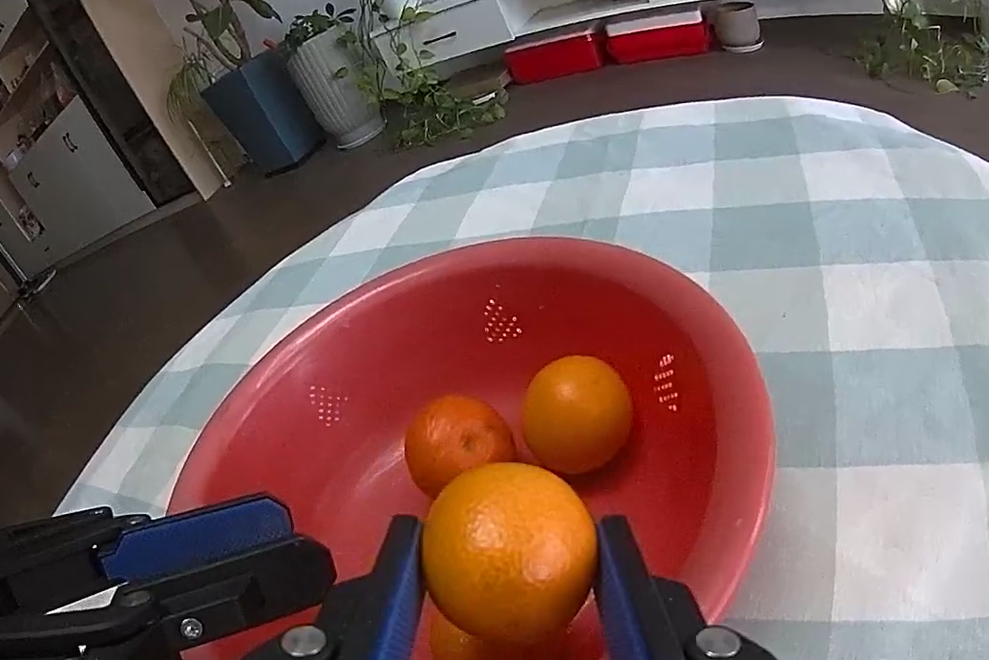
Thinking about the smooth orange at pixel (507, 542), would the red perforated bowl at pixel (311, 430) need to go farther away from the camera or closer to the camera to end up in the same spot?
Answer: Closer.
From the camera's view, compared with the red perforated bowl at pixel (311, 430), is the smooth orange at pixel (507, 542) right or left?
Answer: Right.
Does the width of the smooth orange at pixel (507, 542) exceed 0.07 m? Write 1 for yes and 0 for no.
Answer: 0
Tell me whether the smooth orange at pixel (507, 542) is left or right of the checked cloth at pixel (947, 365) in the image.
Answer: Left.
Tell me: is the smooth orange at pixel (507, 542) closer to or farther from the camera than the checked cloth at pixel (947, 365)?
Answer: Closer.
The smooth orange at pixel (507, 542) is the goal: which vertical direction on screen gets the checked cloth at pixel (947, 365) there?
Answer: Down.
